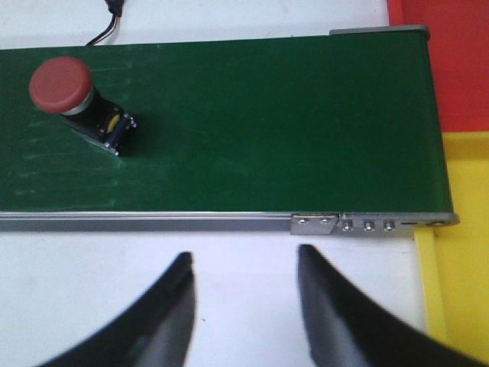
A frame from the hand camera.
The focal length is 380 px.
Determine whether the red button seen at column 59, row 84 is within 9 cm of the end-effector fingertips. No.
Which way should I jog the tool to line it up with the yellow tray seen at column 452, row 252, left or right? Right.
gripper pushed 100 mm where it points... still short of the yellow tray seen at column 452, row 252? Yes.
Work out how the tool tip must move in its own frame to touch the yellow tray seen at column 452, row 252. 16.8 cm right / 9.8 cm down / 17.2 cm forward.
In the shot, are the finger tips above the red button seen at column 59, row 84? No.
